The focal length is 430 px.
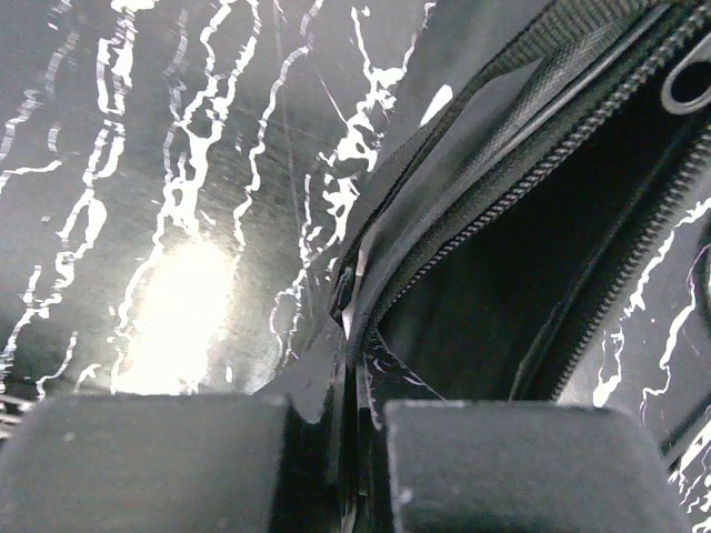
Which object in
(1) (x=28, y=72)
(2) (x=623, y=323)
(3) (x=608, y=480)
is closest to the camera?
(3) (x=608, y=480)

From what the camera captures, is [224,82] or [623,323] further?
[623,323]

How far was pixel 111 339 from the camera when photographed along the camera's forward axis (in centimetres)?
28.5

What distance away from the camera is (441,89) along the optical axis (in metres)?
0.283

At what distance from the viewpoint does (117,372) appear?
0.287 meters

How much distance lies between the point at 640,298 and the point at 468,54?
20.8 centimetres

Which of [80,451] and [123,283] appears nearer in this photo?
[80,451]

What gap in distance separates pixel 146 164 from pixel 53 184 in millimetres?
60

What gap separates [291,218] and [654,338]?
27.2 cm

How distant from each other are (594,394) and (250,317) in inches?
9.85

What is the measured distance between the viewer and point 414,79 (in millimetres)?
284

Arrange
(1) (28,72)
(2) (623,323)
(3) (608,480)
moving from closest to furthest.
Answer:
(3) (608,480), (1) (28,72), (2) (623,323)

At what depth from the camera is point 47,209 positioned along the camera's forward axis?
0.907 ft

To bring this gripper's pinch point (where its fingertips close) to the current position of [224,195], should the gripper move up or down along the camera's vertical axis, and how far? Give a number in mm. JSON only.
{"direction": "up", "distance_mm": 68}

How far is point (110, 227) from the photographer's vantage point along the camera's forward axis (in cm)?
27.9

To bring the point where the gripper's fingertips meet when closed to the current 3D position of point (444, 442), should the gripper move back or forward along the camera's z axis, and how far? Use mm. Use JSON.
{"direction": "back", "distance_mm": 112}

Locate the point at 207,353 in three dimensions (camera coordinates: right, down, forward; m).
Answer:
(-0.100, 0.056, 0.289)

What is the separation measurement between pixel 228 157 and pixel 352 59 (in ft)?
0.338

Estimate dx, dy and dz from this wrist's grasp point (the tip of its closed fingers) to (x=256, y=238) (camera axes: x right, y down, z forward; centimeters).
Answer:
(-6.5, -4.1, 13.6)

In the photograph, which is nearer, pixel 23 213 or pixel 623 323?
pixel 23 213

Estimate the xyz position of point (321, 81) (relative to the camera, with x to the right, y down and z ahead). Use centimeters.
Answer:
(-2.3, -12.3, 28.1)

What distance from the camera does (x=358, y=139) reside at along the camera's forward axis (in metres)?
0.285

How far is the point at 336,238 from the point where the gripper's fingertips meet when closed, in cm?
14.7

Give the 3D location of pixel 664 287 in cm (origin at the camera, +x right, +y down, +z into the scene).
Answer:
(22.0, 1.2, 30.6)

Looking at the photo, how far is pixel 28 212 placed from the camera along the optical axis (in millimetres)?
276

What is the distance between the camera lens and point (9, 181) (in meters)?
0.274

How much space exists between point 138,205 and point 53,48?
110mm
